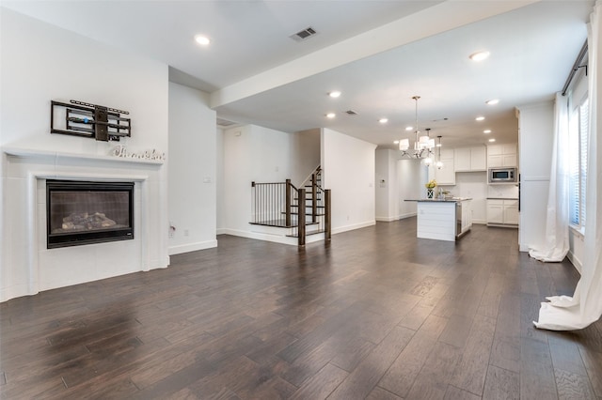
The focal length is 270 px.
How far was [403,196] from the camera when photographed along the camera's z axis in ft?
37.9

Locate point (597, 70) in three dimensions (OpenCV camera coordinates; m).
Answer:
(2.37, -1.03, 2.15)

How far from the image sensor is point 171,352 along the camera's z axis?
188 centimetres

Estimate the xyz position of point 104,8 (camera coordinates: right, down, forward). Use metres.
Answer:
(-2.08, -2.03, 2.86)

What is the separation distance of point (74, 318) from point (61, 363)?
80 cm

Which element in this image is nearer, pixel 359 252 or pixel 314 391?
pixel 314 391

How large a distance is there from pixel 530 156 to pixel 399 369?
5202 mm

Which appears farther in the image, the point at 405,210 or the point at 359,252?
the point at 405,210

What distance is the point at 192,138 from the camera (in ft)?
16.9

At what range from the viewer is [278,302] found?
2.73 m

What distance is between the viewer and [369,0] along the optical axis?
269 centimetres

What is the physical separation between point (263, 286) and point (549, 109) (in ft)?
19.3

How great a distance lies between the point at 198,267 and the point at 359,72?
3644 millimetres

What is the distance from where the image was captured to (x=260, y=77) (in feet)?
14.6

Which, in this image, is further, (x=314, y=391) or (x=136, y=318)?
(x=136, y=318)

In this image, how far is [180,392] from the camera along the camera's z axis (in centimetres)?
149

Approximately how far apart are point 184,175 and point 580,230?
249 inches

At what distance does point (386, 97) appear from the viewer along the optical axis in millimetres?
4703

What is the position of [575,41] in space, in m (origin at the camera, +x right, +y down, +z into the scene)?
(3.02, -1.75, 2.97)

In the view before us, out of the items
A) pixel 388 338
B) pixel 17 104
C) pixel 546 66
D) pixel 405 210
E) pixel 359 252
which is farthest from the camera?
pixel 405 210

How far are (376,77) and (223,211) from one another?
5.15m

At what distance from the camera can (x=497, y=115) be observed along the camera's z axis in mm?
5805

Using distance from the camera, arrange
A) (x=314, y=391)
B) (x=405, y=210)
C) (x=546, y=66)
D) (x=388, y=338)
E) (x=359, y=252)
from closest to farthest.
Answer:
(x=314, y=391) → (x=388, y=338) → (x=546, y=66) → (x=359, y=252) → (x=405, y=210)
